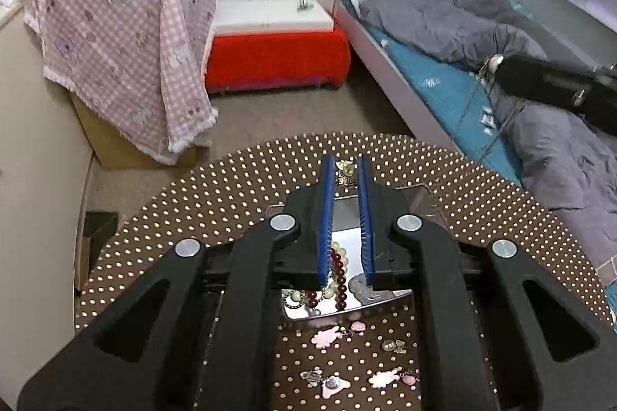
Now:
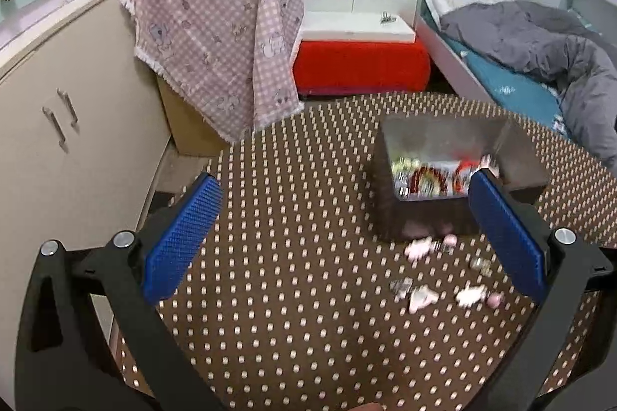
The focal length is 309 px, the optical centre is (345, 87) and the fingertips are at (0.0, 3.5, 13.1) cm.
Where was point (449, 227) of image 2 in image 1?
[357, 314]
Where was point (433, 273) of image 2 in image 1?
[343, 358]
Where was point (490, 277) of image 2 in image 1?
[404, 356]
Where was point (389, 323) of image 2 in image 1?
[306, 408]
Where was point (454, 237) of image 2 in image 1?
[363, 322]
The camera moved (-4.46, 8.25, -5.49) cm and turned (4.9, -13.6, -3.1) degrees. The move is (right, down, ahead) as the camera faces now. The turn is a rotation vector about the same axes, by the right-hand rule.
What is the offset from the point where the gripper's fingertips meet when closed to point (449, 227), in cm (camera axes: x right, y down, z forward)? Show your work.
Same point in image 1: (357, 314)
Lens distortion: too large to triangulate
Depth ~ 22.3 cm
Right of the camera ~ 8.5 cm
Down from the camera ~ 11.4 cm
From the fingertips = (right, down, depth) - fingertips = (8.5, 11.4, 22.3) - (0.0, 3.5, 13.1) = (8.5, 7.9, 9.2) cm
Between the fingers? no
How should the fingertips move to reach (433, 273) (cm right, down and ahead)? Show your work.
Same point in image 1: (343, 358)
Lens distortion: too large to triangulate
Depth ~ 21.0 cm
Right of the camera ~ 7.1 cm
Down from the camera ~ 15.1 cm
From the fingertips = (right, down, depth) - fingertips = (7.1, 15.1, 21.0) - (0.0, 3.5, 13.1) = (7.1, 11.6, 7.9) cm
Between the fingers? no
